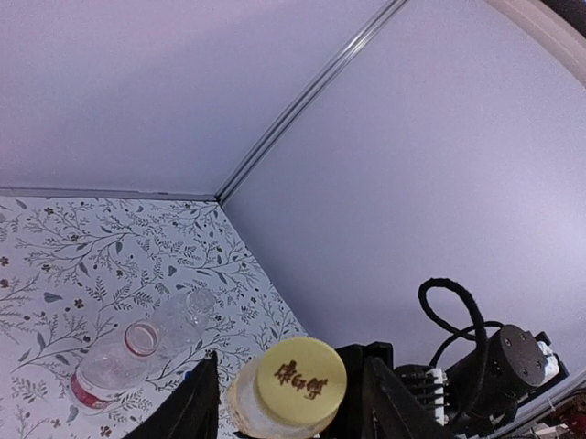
Find the distance between the yellow cap at (x=300, y=375) and pixel (x=162, y=394).
Answer: ~42.6 cm
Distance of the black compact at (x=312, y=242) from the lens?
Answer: Not visible
